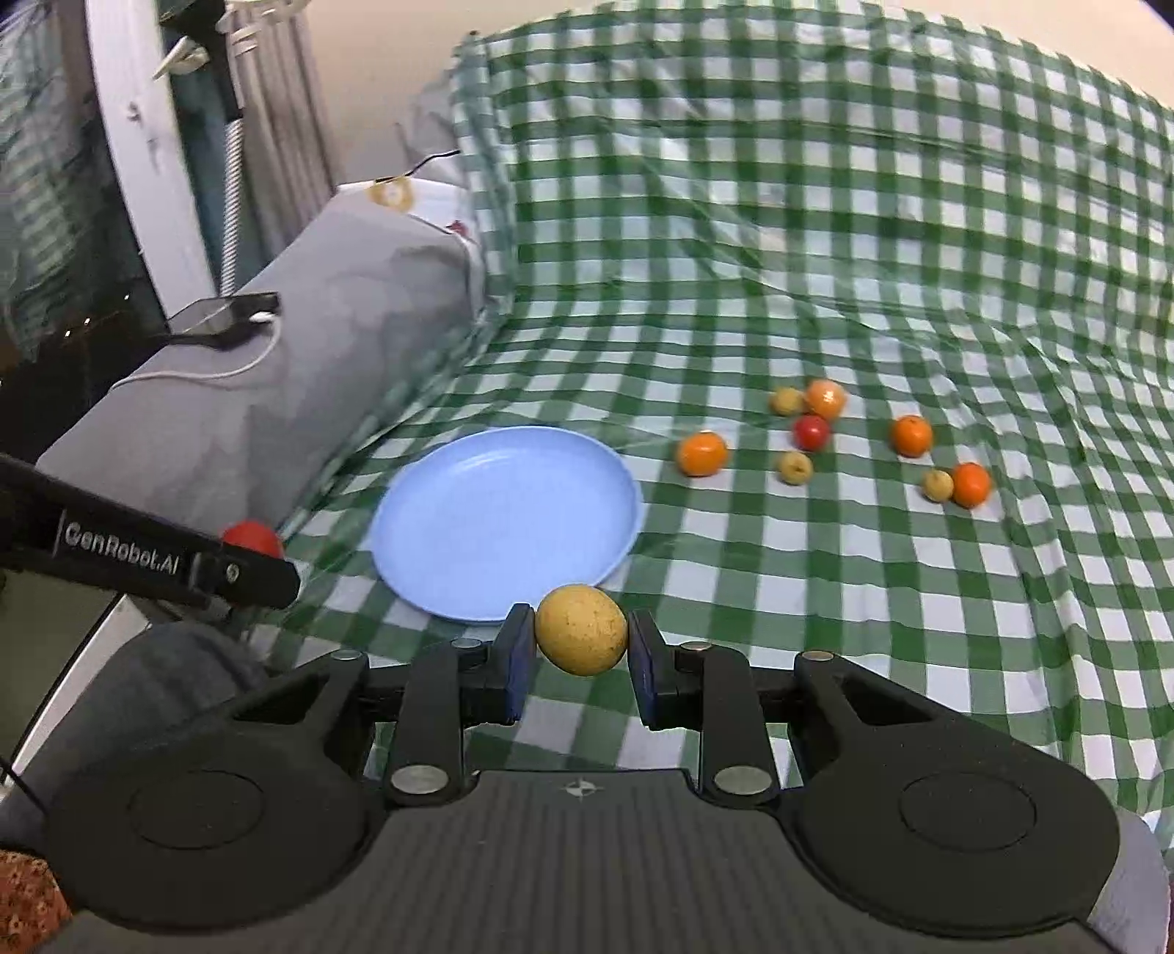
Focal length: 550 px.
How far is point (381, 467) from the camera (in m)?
0.474
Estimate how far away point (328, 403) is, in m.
0.449
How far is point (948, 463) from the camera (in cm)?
40.3
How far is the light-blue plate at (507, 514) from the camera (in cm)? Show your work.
Physical span ~ 19.5 cm
Edges: (378, 569), (628, 472)
Span in the image = sqrt((628 - 378)**2 + (569 - 472)**2) = 268 px
Depth = focal length * physical span / span in the image = 550 * 19.5 / 268 = 40.0 cm
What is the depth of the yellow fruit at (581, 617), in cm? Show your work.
Physical span ~ 2.4 cm
Edges: (581, 585), (581, 675)
Span in the image = 675 - 585 = 90 px
Depth = focal length * physical span / span in the image = 550 * 2.4 / 90 = 14.7 cm
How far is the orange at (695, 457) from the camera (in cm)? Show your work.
Physical span ~ 4.1 cm
Edges: (678, 464), (726, 445)
Span in the image = sqrt((726 - 678)**2 + (464 - 445)**2) = 52 px
Depth = focal length * physical span / span in the image = 550 * 4.1 / 52 = 43.4 cm
